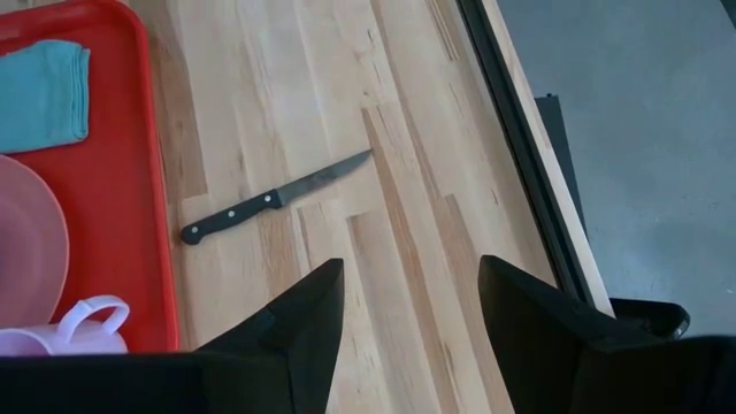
### Determine if the end effector, advanced 36 centimeters along its pointing direction, would still be short of the tray at (x=139, y=173).
no

### The tray at (x=139, y=173), left or right of the fingertips, and how much? Round it.
Just about 26 centimeters to the left.

